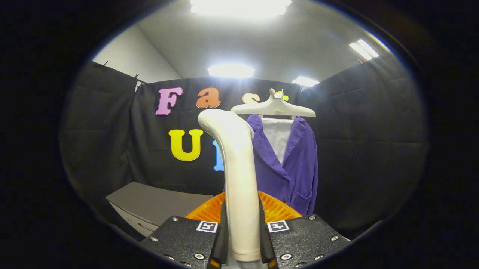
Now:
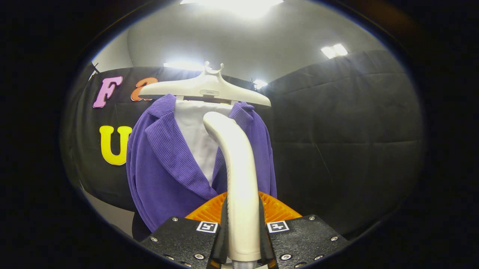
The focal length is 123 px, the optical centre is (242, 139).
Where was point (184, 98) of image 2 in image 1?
[263, 116]
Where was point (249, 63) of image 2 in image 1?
[290, 61]
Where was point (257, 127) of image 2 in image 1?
[308, 133]
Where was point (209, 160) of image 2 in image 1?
[282, 153]
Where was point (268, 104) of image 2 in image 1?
[314, 116]
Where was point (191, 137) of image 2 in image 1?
[272, 140]
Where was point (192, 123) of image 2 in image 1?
[271, 132]
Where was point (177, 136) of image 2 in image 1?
[266, 140]
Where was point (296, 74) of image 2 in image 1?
[333, 79]
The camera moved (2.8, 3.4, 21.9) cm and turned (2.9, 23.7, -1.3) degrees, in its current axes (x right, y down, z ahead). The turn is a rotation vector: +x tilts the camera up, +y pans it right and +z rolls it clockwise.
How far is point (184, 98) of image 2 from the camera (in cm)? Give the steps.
Match in image 1: (263, 116)
Lens distortion: too large to triangulate
Depth ≈ 26.2 cm
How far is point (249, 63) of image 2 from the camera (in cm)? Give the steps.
Match in image 1: (290, 61)
Lens distortion: too large to triangulate
Depth ≈ 207.1 cm
